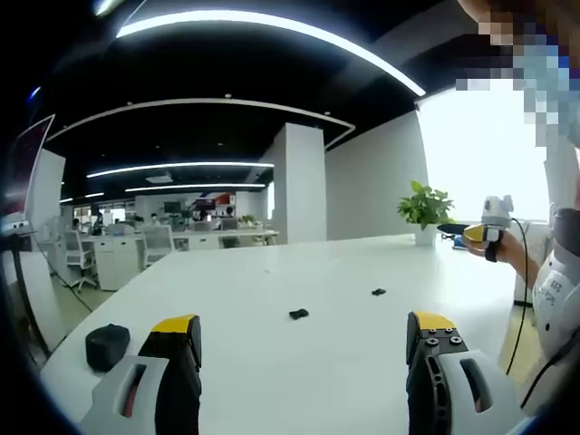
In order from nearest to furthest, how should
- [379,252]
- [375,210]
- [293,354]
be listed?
[293,354] < [379,252] < [375,210]

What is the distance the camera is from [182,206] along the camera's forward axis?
5.000 m

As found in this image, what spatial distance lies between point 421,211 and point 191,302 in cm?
111.9

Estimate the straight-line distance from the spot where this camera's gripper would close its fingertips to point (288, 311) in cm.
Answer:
22.5

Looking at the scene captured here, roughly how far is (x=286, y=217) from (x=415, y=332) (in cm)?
303.3

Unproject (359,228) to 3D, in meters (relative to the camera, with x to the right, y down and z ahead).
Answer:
(1.126, 0.000, 3.459)

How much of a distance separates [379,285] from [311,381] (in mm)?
331

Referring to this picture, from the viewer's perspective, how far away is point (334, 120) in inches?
114.69

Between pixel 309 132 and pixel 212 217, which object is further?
pixel 212 217

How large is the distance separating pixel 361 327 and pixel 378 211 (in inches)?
119.64

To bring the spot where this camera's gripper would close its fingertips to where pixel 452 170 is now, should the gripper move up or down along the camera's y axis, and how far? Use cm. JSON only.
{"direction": "up", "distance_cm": 78.0}

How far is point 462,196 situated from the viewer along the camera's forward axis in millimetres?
1681

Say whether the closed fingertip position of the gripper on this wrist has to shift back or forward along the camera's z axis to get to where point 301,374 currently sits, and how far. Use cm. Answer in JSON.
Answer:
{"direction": "forward", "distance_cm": 4.0}

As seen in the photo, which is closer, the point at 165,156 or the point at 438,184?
the point at 438,184

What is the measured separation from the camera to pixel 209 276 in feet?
1.724

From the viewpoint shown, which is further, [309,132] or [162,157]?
[162,157]

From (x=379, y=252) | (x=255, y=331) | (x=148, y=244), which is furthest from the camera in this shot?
(x=148, y=244)

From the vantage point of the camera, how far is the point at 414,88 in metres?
1.565

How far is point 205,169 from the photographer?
4830mm

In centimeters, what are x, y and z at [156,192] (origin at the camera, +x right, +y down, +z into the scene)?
(-450.9, -115.0, 480.7)

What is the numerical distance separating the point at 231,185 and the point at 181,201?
1667 mm

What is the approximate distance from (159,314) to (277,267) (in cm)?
43.0

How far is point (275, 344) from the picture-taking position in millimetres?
222

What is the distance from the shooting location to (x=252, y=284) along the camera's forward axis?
478mm

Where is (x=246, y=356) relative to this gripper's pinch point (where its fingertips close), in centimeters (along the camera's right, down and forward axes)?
(-6.1, 10.6, 6.8)

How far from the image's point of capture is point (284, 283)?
48.4cm

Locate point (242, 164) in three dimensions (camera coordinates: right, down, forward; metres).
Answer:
(-1.499, -1.716, 4.788)
